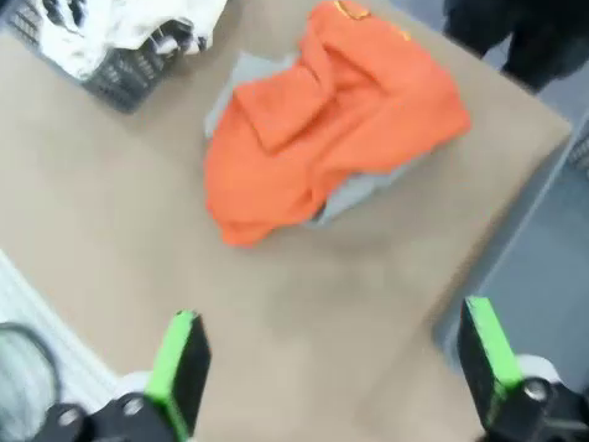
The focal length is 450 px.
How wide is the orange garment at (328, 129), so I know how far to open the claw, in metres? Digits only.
0.165

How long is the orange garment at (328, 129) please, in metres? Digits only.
0.282

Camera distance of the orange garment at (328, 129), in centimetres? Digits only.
45.9

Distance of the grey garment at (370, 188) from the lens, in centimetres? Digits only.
48.4

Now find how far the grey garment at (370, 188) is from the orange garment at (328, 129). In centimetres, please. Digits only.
7.9

